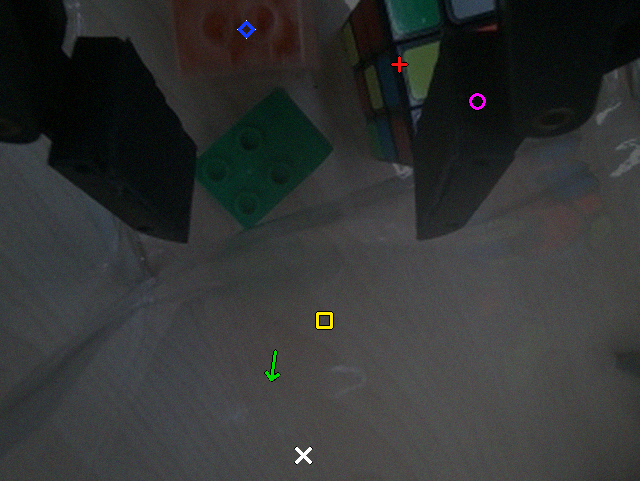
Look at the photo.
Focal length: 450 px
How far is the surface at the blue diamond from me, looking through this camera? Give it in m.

0.152

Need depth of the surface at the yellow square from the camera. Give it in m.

0.201

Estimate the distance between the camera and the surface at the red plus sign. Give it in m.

0.125

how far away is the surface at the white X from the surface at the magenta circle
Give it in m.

0.200

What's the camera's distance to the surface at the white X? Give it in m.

0.217

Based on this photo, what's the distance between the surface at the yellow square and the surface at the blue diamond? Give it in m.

0.122

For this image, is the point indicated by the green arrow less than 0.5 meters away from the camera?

Yes

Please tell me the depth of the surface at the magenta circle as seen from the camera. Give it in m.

0.064

